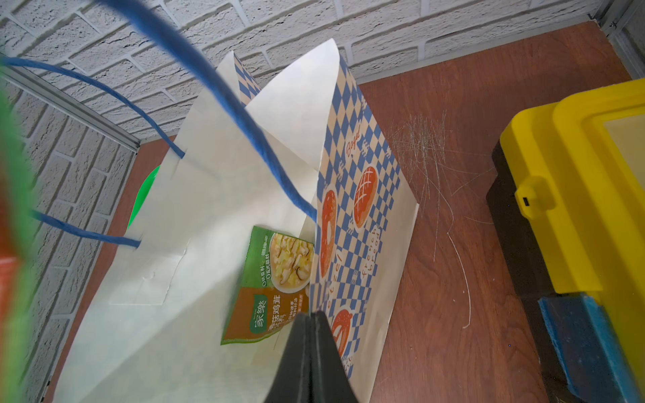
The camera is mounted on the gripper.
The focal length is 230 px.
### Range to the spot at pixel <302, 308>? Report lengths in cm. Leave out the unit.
24.2

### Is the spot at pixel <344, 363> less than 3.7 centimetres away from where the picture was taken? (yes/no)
no

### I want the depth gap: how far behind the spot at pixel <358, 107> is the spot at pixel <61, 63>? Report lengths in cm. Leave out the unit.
39.5

